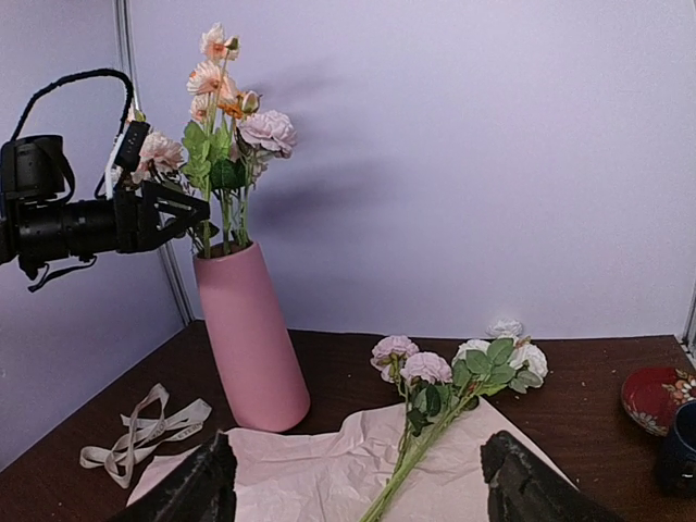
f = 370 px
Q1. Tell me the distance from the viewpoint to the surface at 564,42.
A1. 441 mm

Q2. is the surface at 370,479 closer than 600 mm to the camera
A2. yes

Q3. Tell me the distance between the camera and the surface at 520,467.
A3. 69 mm

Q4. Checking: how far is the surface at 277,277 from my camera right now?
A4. 784 mm

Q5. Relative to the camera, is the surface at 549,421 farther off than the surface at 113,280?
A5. no

